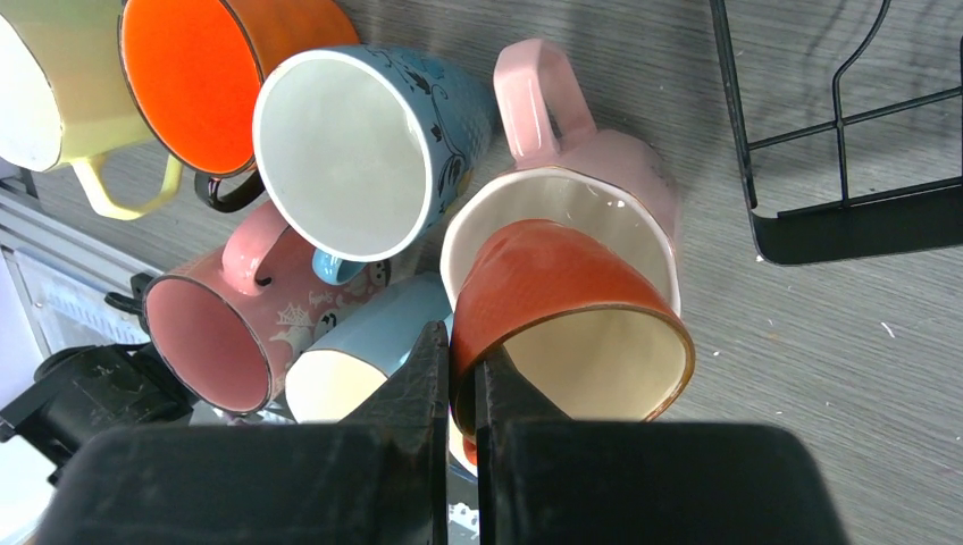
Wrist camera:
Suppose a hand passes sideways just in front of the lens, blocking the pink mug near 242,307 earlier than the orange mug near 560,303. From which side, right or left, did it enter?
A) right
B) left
B
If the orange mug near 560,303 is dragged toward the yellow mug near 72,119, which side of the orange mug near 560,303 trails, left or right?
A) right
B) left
A
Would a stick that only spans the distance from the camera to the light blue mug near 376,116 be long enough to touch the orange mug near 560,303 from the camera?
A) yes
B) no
A
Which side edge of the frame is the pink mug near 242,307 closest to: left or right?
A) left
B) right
A
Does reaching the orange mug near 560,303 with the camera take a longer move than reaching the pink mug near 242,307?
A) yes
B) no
B
